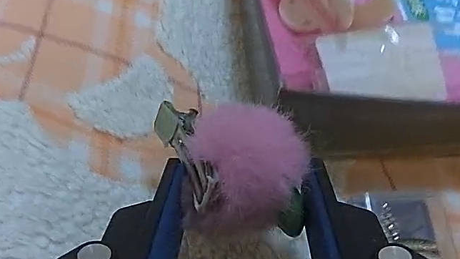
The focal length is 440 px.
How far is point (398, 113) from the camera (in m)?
0.147
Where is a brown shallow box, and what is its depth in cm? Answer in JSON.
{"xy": [343, 126], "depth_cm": 15.1}
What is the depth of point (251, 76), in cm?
18.2
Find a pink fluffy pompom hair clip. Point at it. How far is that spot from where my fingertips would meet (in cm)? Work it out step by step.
Where the fingertips would meet: at (241, 182), depth ≈ 13.1 cm
Pink fluffy pompom hair clip: at (244, 159), depth ≈ 9.7 cm
Forward = object depth - fingertip depth = 9.7 - 13.1 = -3.4 cm
Right of the fingertips ≈ 0.1 cm
Down from the fingertips ≈ -1.4 cm
Total distance = sqrt(forward^2 + right^2 + down^2) = sqrt((-3.4)^2 + 0.1^2 + (-1.4)^2) = 3.7 cm
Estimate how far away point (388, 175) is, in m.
0.164
